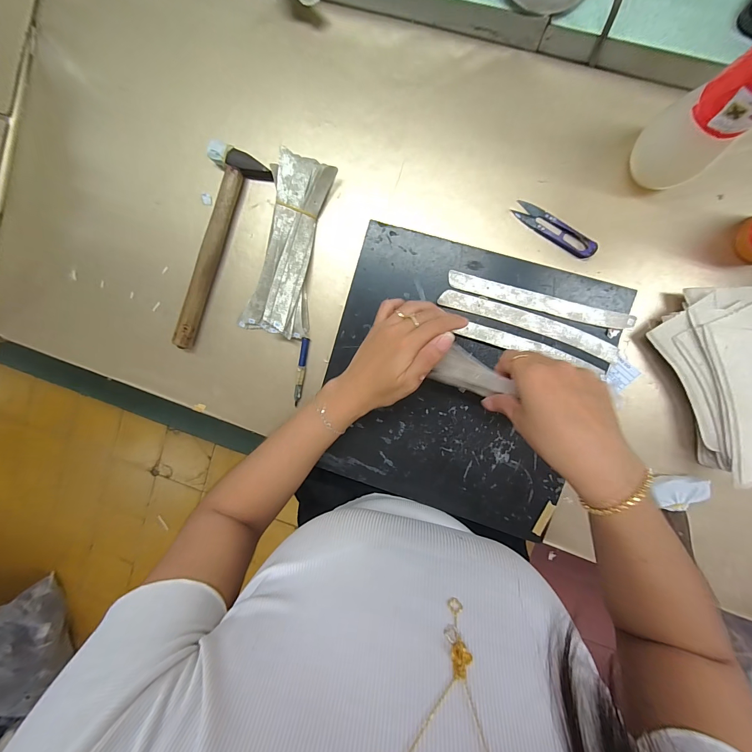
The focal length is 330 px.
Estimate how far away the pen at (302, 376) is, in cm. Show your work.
Edge pixels: (306, 337), (296, 406)
True size across the view ≈ 9.0 cm
Apparent size = sqrt((306 - 296)^2 + (406 - 337)^2) = 70 px
Depth = focal length * true size / apparent size = 330 * 9.0 / 70 = 42.4 cm
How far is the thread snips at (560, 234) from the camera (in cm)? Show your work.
Edge pixels: (517, 201), (597, 251)
True size across the view ≈ 10.7 cm
Apparent size = sqrt((597 - 517)^2 + (251 - 201)^2) = 94 px
Depth = focal length * true size / apparent size = 330 * 10.7 / 94 = 37.6 cm
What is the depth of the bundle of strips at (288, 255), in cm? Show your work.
Edge pixels: (312, 159), (272, 334)
True size across the view ≈ 21.9 cm
Apparent size = sqrt((312 - 272)^2 + (334 - 159)^2) = 180 px
Depth = focal length * true size / apparent size = 330 * 21.9 / 180 = 40.1 cm
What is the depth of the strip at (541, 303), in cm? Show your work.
Edge pixels: (448, 280), (634, 326)
True size across the view ≈ 21.1 cm
Apparent size = sqrt((634 - 448)^2 + (326 - 280)^2) = 192 px
Depth = focal length * true size / apparent size = 330 * 21.1 / 192 = 36.3 cm
